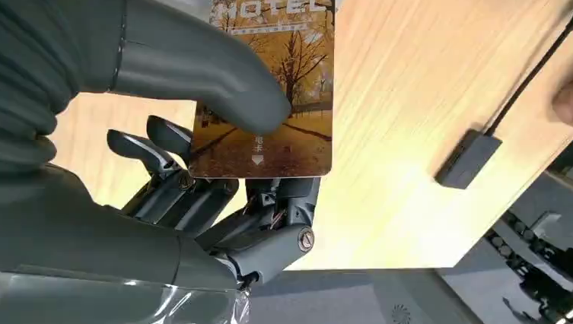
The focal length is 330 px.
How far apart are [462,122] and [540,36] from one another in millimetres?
103

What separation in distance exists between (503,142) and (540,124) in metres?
0.058

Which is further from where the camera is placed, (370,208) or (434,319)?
(434,319)

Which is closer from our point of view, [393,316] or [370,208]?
[370,208]

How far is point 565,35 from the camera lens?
307mm

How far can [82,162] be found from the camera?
0.221 meters

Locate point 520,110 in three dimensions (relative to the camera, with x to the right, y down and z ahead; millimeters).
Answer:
(261, -57, 367)

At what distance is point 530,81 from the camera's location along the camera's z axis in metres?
0.346

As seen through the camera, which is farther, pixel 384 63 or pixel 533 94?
pixel 533 94

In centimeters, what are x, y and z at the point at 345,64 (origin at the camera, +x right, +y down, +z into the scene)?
(4.1, -6.9, 23.4)

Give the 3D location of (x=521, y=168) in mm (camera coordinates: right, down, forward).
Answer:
(319, 9, 445)

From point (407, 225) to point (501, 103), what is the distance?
0.175m

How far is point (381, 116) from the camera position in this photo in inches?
11.13

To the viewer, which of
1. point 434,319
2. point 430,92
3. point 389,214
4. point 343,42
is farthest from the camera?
point 434,319

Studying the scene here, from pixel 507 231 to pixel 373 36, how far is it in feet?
7.642

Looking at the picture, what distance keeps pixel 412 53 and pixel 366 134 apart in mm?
73

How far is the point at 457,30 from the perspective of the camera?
0.263 m

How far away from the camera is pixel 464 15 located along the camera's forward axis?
0.844ft

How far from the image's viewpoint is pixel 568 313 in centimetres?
162.3

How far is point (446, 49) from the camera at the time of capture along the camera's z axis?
27.0cm

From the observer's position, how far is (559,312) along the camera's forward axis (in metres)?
1.650

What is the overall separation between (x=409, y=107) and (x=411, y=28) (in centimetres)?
7.3

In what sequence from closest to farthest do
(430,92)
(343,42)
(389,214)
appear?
(343,42)
(430,92)
(389,214)
